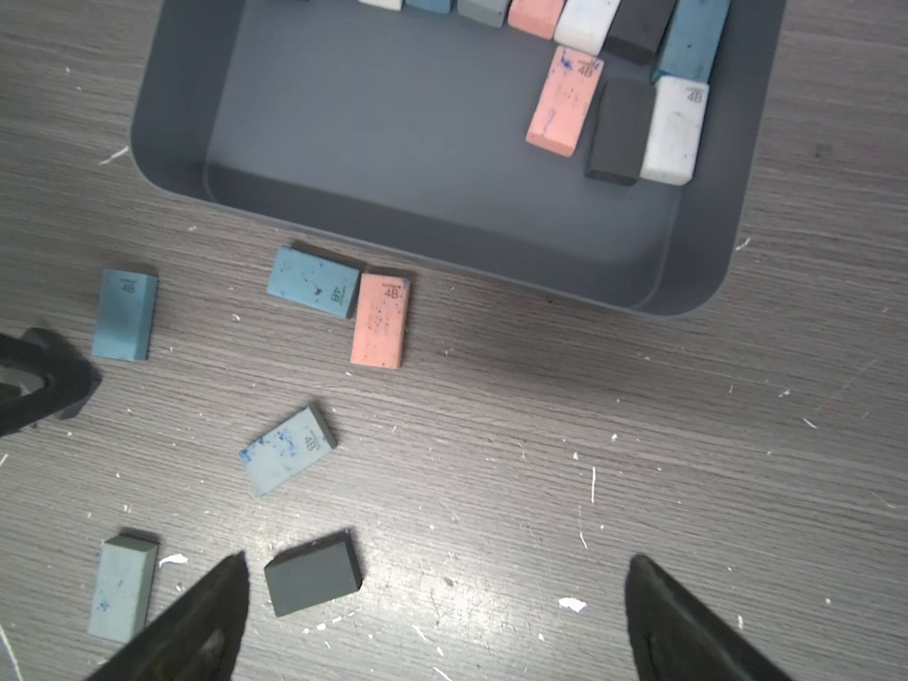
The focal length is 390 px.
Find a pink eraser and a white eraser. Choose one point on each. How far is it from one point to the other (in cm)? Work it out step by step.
Pink eraser: pixel (577, 68), depth ≈ 19.4 cm
White eraser: pixel (681, 95), depth ≈ 19.2 cm
Offset in the image plane ≈ 5.3 cm
Depth offset = 19.4 - 19.2 = 0.2 cm
Straight-line distance = sqrt(offset in the image plane^2 + depth offset^2) = sqrt(5.3^2 + 0.2^2) = 5.3 cm
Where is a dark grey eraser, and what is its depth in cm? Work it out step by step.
Location: (623, 122)
Opposite edges: (595, 126), (648, 136)
Size in the image = sqrt((648 - 595)^2 + (136 - 126)^2) = 54 px
Physical size ≈ 2.6 cm
Depth = focal length * physical size / size in the image = 390 * 2.6 / 54 = 18.8 cm
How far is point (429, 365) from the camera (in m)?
0.205
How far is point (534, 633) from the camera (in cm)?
19.7
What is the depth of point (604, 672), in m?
0.195
